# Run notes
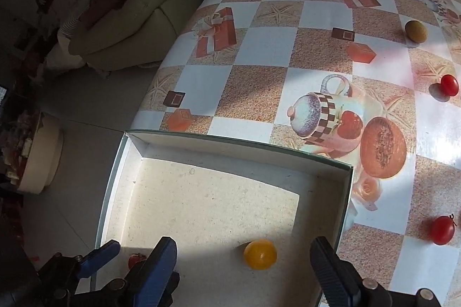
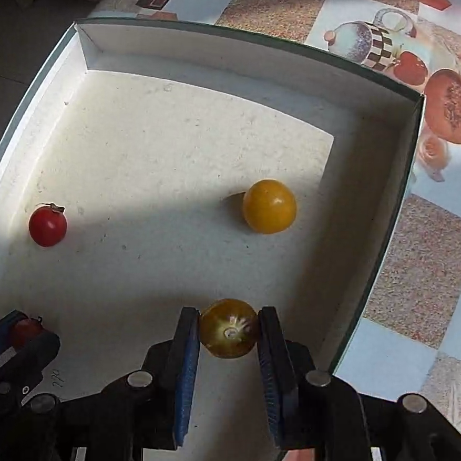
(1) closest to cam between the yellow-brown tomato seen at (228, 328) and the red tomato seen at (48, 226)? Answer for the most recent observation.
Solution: yellow-brown tomato
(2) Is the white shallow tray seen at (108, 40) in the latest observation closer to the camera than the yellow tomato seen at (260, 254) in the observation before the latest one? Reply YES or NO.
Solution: NO
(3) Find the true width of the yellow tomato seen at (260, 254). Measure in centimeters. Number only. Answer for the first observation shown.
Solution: 2.4
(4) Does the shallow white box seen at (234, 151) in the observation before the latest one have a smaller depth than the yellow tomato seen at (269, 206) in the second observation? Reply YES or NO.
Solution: NO
